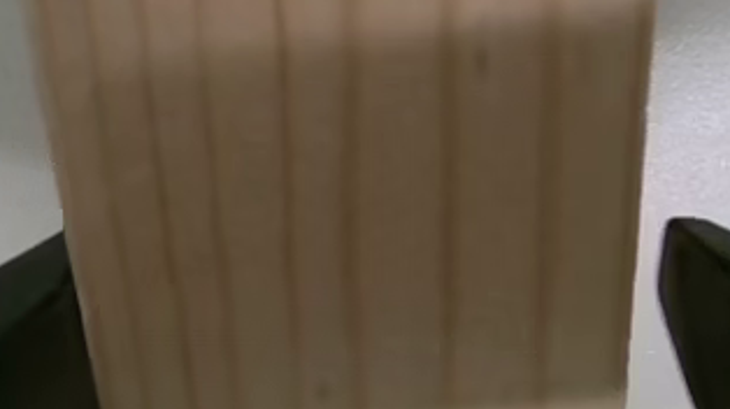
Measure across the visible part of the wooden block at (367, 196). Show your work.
True size ≈ 3.5 cm
Edge pixels: (63, 196), (638, 196)
Size in the image = 638 − 63 = 575 px
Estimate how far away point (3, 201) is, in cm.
12.2
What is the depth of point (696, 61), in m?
0.117
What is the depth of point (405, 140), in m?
0.054
